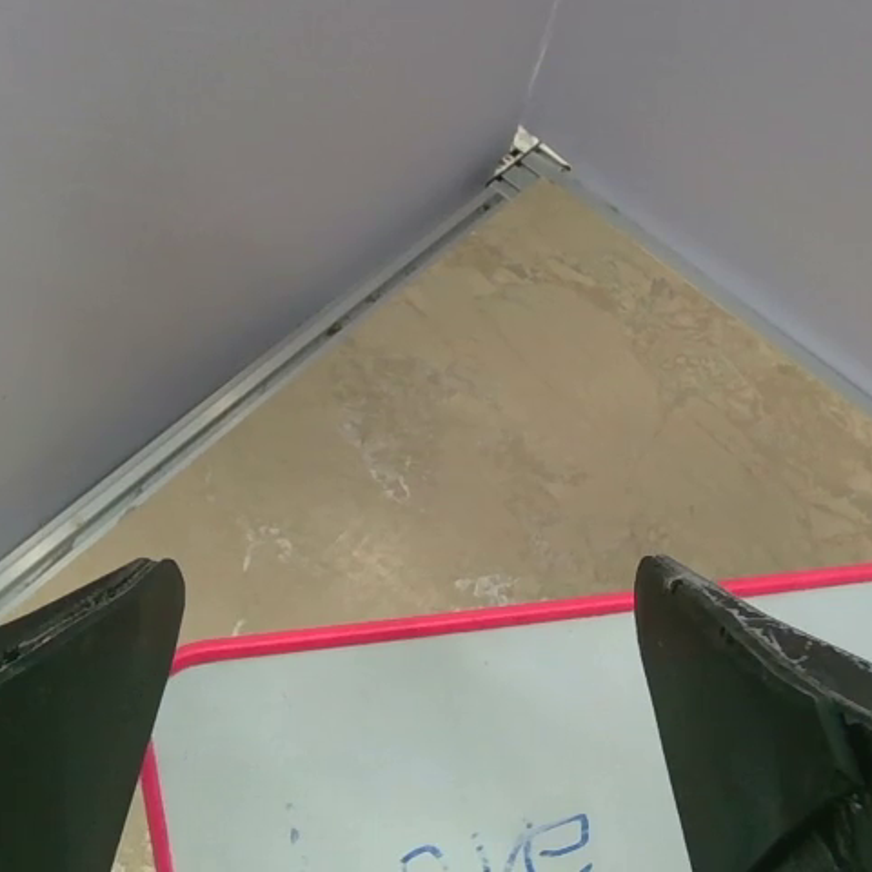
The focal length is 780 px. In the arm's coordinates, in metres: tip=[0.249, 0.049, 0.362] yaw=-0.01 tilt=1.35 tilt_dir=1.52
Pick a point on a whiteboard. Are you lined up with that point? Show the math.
Whiteboard: pixel (427, 727)
Where the gripper would land if it went straight down: (325, 765)
Error right in the image ≈ 0.049 m
Error up in the image ≈ 0.018 m
Image right, in the arm's axes = (cos(yaw), sin(yaw)) = (cos(-0.01), sin(-0.01)) = (1.000, -0.010)
Image up, in the arm's axes = (-sin(yaw), cos(yaw)) = (0.010, 1.000)
Move = error right × image right + error up × image up = 0.049 × (1.000, -0.010) + 0.018 × (0.010, 1.000) = (0.049, 0.018) m
New position = tip + move = (0.249, 0.049) + (0.049, 0.018) = (0.298, 0.067) m
Distance to move = √(0.049² + 0.018²) = 0.052 m
Lined up (within 0.02 m)? 0.052 ≥ 0.02, so no
